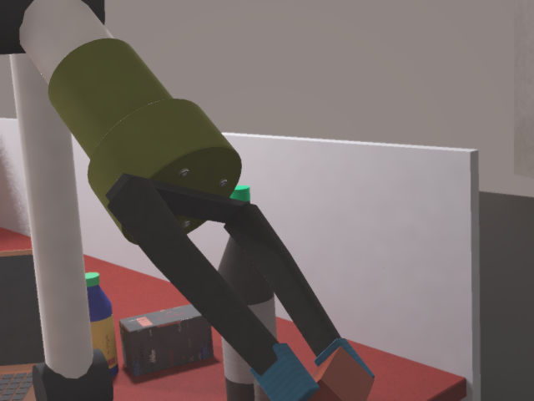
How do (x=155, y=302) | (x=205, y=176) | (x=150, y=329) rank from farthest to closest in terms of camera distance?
(x=155, y=302), (x=150, y=329), (x=205, y=176)

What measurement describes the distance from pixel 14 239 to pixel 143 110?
1851mm

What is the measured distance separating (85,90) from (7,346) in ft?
2.960

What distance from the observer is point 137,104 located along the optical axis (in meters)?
0.379

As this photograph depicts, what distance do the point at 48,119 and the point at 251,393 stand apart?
20.08 inches

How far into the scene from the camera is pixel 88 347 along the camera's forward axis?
738 mm

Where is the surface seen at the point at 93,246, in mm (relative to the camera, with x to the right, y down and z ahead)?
(-426, 113, 1848)

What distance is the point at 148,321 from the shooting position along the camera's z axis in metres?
1.176

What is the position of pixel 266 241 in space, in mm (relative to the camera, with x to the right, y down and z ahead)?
(0, 22, 401)

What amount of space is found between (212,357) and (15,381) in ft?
0.985

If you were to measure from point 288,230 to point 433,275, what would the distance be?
11.87 inches

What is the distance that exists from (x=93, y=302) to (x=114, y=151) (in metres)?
0.810

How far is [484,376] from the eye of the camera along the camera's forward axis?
100.44 inches

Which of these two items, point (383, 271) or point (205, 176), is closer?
point (205, 176)

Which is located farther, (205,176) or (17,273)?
(17,273)

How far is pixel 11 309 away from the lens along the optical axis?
47.22 inches

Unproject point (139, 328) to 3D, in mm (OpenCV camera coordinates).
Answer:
(-193, 195, 1147)

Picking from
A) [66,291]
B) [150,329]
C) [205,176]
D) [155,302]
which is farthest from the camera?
[155,302]

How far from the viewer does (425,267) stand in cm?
109.6

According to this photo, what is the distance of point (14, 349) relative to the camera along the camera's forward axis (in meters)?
1.183

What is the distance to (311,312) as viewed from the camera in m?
0.373

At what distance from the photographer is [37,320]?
3.921ft

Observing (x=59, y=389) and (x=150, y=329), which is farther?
(x=150, y=329)
